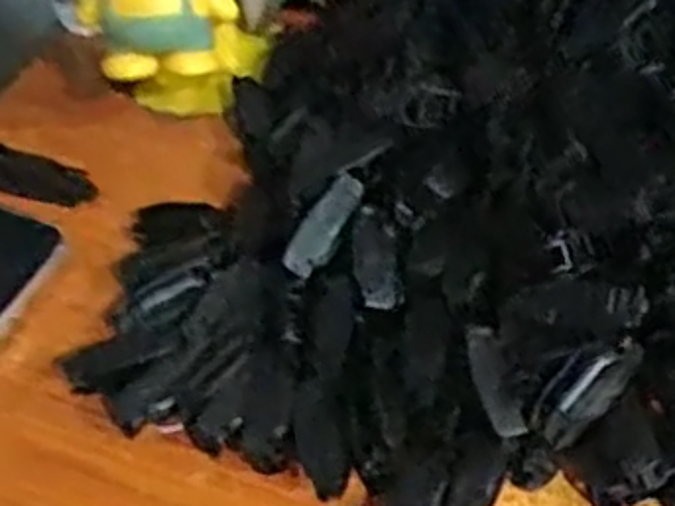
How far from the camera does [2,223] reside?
1.935 feet

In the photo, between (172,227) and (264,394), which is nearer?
(264,394)

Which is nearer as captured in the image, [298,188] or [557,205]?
[557,205]

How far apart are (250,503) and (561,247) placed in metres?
0.155

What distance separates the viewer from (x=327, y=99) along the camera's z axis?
1.907 feet

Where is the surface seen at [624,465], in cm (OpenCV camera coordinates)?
(10.3, 7.6, 42.6)

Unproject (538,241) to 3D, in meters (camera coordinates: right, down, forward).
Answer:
(0.078, -0.005, 0.464)

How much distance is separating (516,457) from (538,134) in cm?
12.8

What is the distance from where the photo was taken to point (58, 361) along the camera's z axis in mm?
523

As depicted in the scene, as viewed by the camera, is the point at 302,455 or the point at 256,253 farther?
the point at 256,253

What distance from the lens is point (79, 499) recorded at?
1.576 ft

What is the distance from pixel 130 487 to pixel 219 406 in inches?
1.83

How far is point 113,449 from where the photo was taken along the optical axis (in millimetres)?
493

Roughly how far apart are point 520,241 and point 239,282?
124mm

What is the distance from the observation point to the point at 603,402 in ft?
1.441

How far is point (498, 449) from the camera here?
0.451 metres

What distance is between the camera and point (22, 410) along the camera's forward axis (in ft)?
1.686

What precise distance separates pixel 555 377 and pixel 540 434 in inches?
0.86

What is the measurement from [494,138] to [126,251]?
0.592ft

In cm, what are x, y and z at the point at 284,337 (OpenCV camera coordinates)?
(-2.1, 3.4, 49.3)

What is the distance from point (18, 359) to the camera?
1.761 ft
